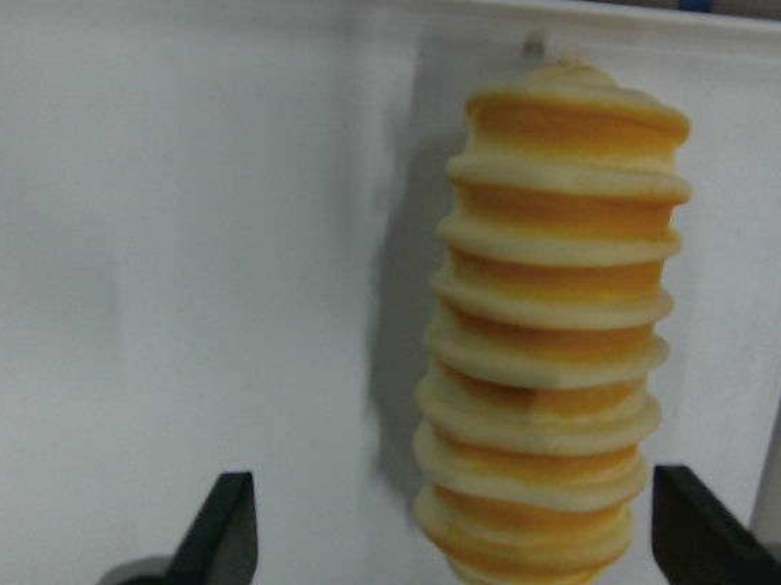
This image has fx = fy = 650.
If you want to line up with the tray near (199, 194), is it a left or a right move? It's left for the tray near (199, 194).
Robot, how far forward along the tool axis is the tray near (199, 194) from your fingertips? 38 mm.
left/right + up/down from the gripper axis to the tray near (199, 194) Move 71 mm to the left and 69 mm up.
